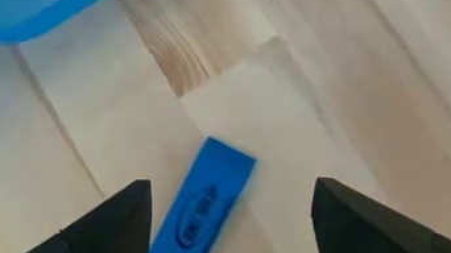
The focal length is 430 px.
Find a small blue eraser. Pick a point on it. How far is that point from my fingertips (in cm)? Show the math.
Where the fingertips would meet: pixel (232, 197), depth ≈ 10.9 cm
Small blue eraser: pixel (222, 168), depth ≈ 15.4 cm
Ahead = object depth - fingertip depth = 15.4 - 10.9 = 4.5 cm
Right of the fingertips ≈ 0.1 cm
Down from the fingertips ≈ -0.3 cm
Straight-line distance = √(ahead² + right² + down²) = √(4.5² + 0.1² + (-0.3)²) = 4.5 cm
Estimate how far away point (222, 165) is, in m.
0.154
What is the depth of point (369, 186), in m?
0.153
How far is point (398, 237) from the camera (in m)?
0.071
